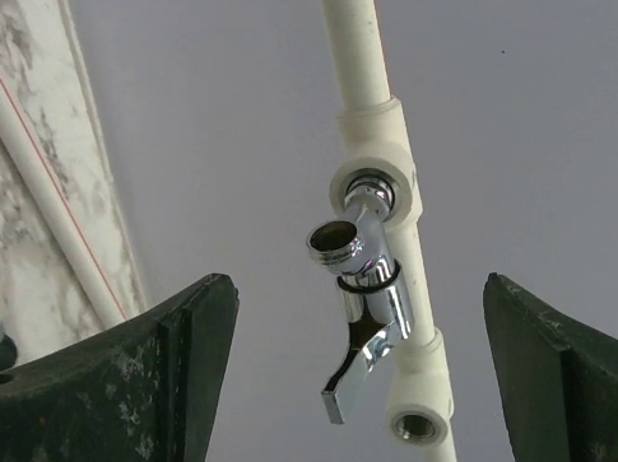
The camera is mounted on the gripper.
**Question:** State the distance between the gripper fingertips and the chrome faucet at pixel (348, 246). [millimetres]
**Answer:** Roughly 15 millimetres

